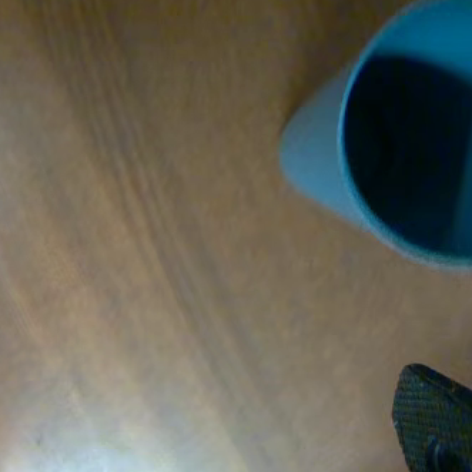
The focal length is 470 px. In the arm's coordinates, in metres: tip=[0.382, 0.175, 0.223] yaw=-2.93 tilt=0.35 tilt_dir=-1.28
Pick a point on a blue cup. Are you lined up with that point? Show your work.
Blue cup: pixel (454, 140)
Where the gripper would land: (186, 240)
Error right in the picture ≈ 0.141 m
Error up in the picture ≈ 0.066 m
Picture right, in the arm's axes = (cos(yaw), sin(yaw)) = (cos(-2.93), sin(-2.93)) = (-0.978, -0.210)
Picture up, in the arm's axes = (-sin(yaw), cos(yaw)) = (0.210, -0.978)
Move = error right * picture right + error up * picture up = 0.141 * (-0.978, -0.210) + 0.066 * (0.210, -0.978) = (-0.124, -0.094) m
Target = tip + move = (0.382, 0.175) + (-0.124, -0.094) = (0.258, 0.081) m
Distance to move = sqrt((-0.124)^2 + (-0.094)^2) = 0.156 m
Lined up (within 0.02 m)? 0.156 >= 0.02, so no
